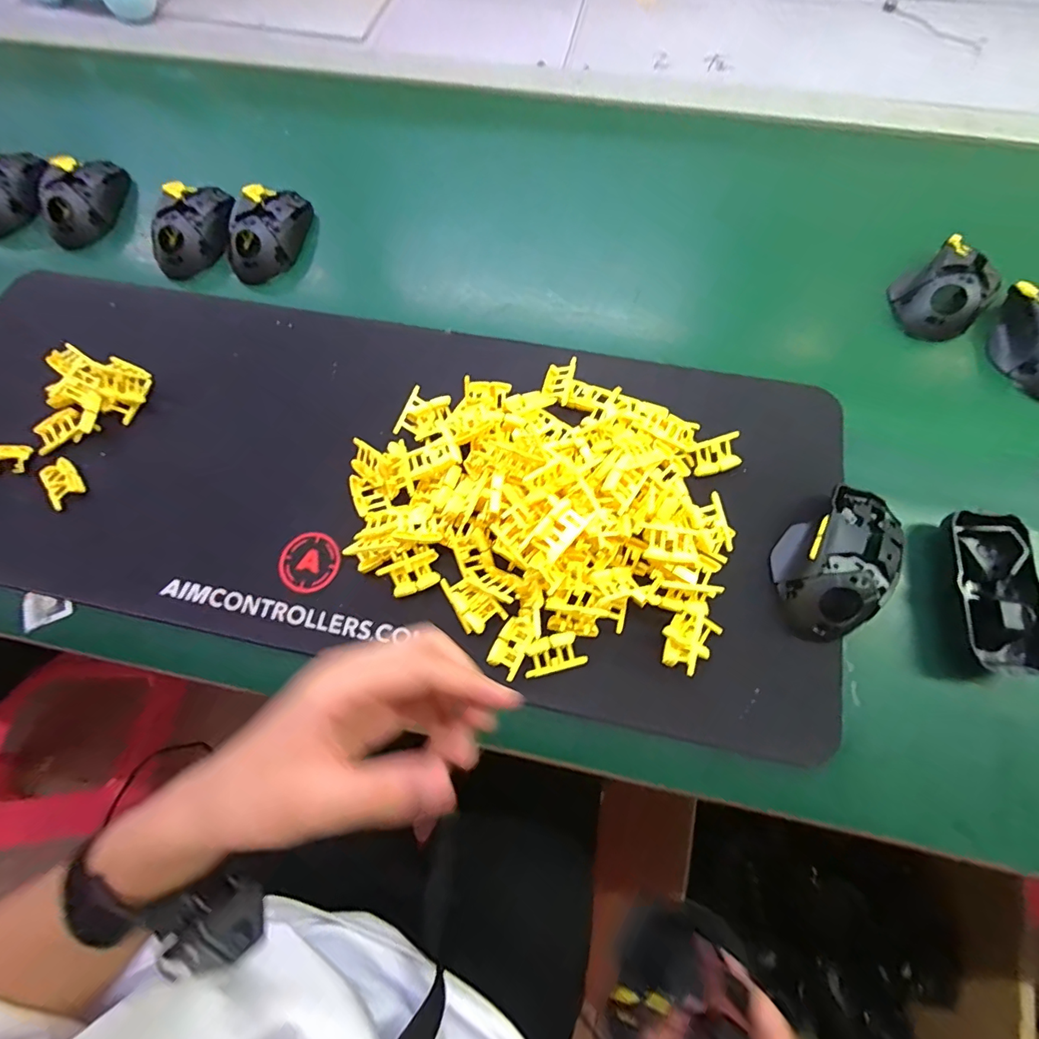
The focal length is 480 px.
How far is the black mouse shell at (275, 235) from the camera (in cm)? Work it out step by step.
Edge pixels: (259, 183), (259, 285)
Physical size ≈ 10.4 cm
Size in the image = 285 - 183 = 102 px
Distance from the camera = focal length · physical size / size in the image = 480 · 10.4 / 102 = 48.9 cm
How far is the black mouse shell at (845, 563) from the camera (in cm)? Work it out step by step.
Edge pixels: (781, 614), (897, 519)
Physical size ≈ 10.9 cm
Size in the image = √((897 - 781)² + (614 - 519)²) = 150 px
Distance from the camera = focal length · physical size / size in the image = 480 · 10.9 / 150 = 34.9 cm
